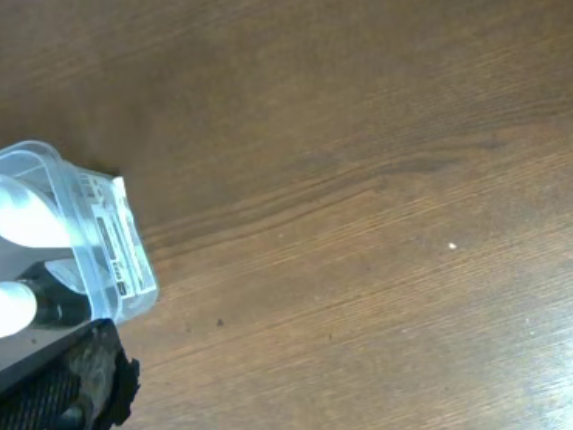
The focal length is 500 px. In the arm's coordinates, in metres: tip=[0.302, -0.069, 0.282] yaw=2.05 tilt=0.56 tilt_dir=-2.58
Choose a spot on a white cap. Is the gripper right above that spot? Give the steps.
White cap: pixel (0, 305)
Going straight down, the gripper lands at: (382, 259)
Offset right in the picture ≈ -0.219 m
Offset up in the picture ≈ -0.024 m
Picture right, in the arm's axes = (cos(yaw), sin(yaw)) = (cos(2.05), sin(2.05)) = (-0.461, 0.887)
Picture up, in the arm's axes = (-sin(yaw), cos(yaw)) = (-0.887, -0.461)
Move = offset right · picture right + offset up · picture up = -0.219 · (-0.461, 0.887) + (-0.024) · (-0.887, -0.461) = (0.122, -0.183) m
New position = tip + move = (0.302, -0.069) + (0.122, -0.183) = (0.424, -0.252) m
Length of the move = √(0.122² + (-0.183)²) = 0.220 m
Lined up (within 0.02 m)? 0.220 ≥ 0.02, so no
